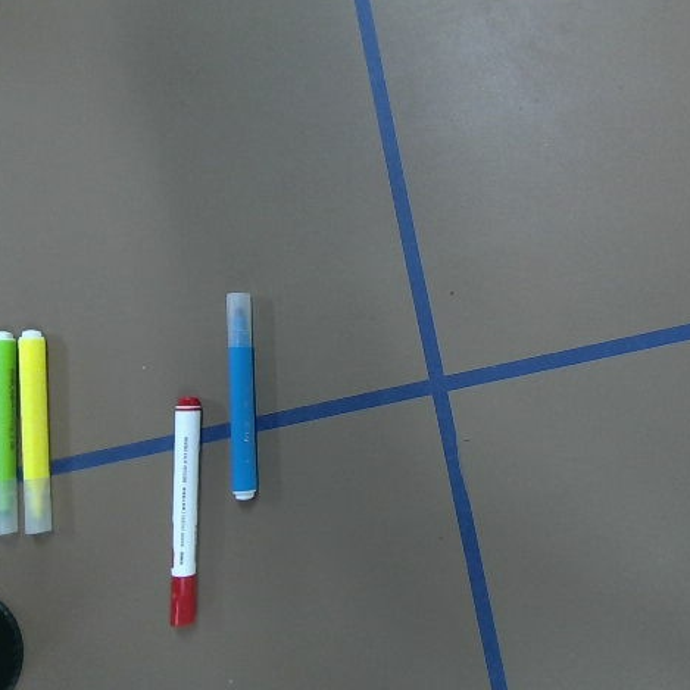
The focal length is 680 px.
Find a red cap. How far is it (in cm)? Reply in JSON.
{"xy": [183, 602], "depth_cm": 42.7}
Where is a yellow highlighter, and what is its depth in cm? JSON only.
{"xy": [33, 358], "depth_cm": 45.0}
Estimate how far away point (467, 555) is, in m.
0.428
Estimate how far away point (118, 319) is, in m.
0.456
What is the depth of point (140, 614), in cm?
44.1
